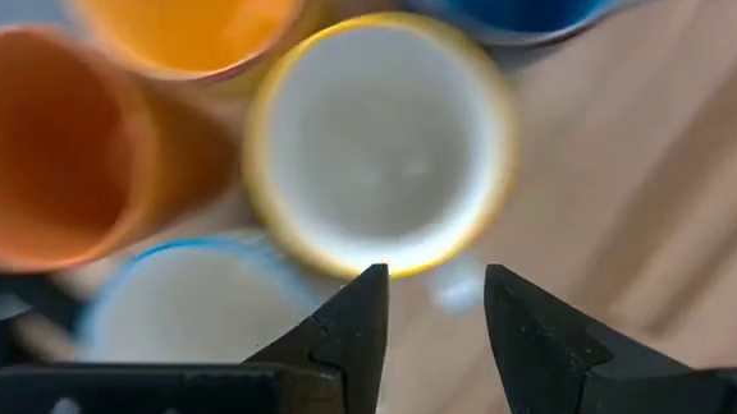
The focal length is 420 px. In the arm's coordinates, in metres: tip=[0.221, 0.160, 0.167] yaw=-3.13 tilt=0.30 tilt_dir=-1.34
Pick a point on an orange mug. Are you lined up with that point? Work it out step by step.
Orange mug: at (113, 157)
Going straight down, the gripper lands at: (441, 263)
Offset right in the picture ~ -0.183 m
Offset up in the picture ~ 0.042 m
Picture right, in the arm's axes = (cos(yaw), sin(yaw)) = (cos(-3.13), sin(-3.13)) = (-1.000, -0.012)
Picture up, in the arm's axes = (-sin(yaw), cos(yaw)) = (0.012, -1.000)
Move = offset right * picture right + offset up * picture up = -0.183 * (-1.000, -0.012) + 0.042 * (0.012, -1.000) = (0.184, -0.040) m
Target = tip + move = (0.221, 0.160) + (0.184, -0.040) = (0.405, 0.120) m
Length of the move = sqrt(0.184**2 + (-0.040)**2) = 0.188 m
Lined up (within 0.02 m)? 0.188 >= 0.02, so no
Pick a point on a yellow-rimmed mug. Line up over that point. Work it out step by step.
Yellow-rimmed mug: at (198, 31)
Going straight down, the gripper lands at: (441, 263)
Offset right in the picture ~ -0.121 m
Offset up in the picture ~ 0.104 m
Picture right, in the arm's axes = (cos(yaw), sin(yaw)) = (cos(-3.13), sin(-3.13)) = (-1.000, -0.012)
Picture up, in the arm's axes = (-sin(yaw), cos(yaw)) = (0.012, -1.000)
Move = offset right * picture right + offset up * picture up = -0.121 * (-1.000, -0.012) + 0.104 * (0.012, -1.000) = (0.122, -0.103) m
Target = tip + move = (0.221, 0.160) + (0.122, -0.103) = (0.343, 0.057) m
Length of the move = sqrt(0.122**2 + (-0.103)**2) = 0.160 m
Lined up to begin with (within 0.02 m)? 0.160 >= 0.02, so no
